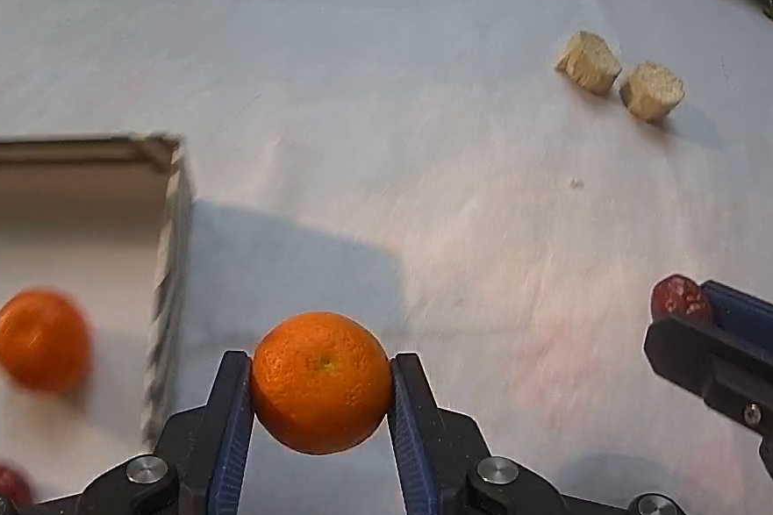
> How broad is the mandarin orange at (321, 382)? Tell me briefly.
The mandarin orange at (321, 382) has a width of 3.0cm.
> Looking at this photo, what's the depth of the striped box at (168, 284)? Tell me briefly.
The distance between the lens and the striped box at (168, 284) is 15.1cm.
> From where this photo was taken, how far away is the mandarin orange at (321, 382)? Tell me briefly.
From where the picture was taken, the mandarin orange at (321, 382) is about 10.6cm away.
